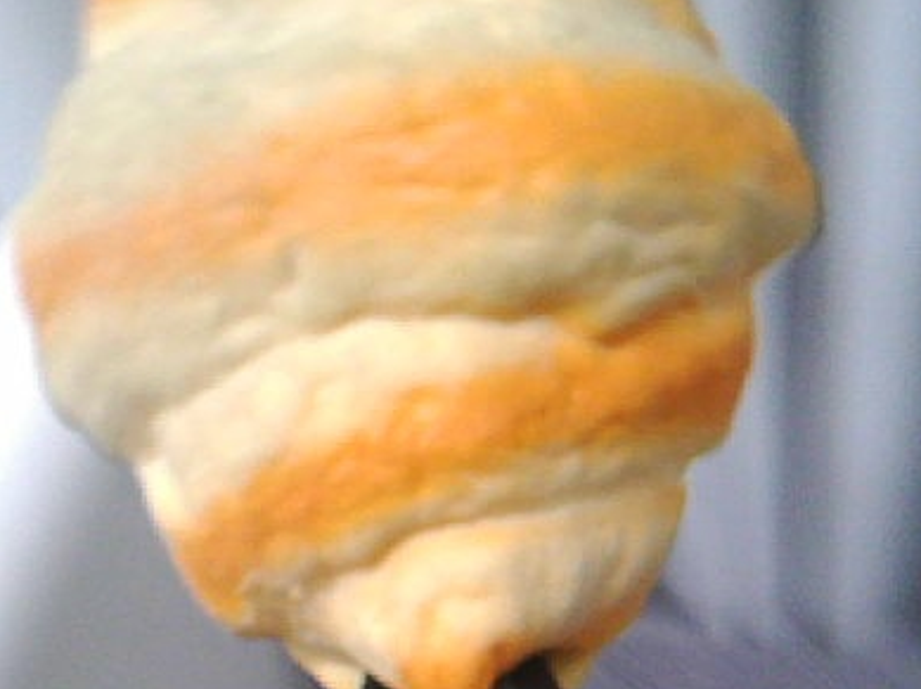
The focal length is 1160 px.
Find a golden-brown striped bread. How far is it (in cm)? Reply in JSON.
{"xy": [406, 216], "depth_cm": 9.5}
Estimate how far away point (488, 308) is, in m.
0.098
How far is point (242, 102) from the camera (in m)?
0.099
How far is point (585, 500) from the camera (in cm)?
10.5
